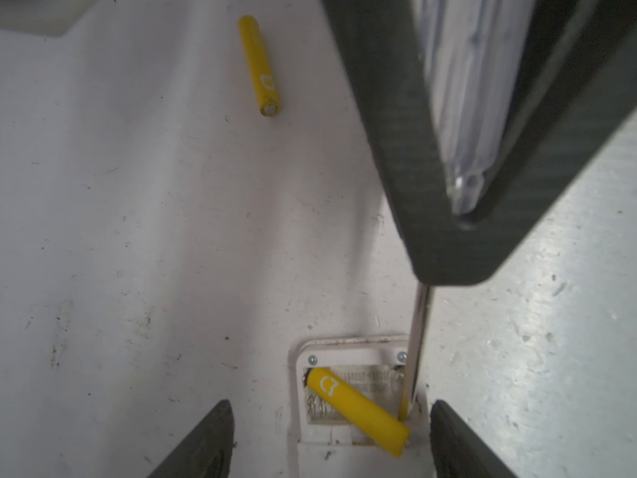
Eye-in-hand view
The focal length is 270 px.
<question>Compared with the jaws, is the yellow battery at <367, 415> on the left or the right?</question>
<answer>Looks like right.</answer>
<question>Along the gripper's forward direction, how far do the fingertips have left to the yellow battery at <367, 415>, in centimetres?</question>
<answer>1.1 cm from the fingertips.</answer>
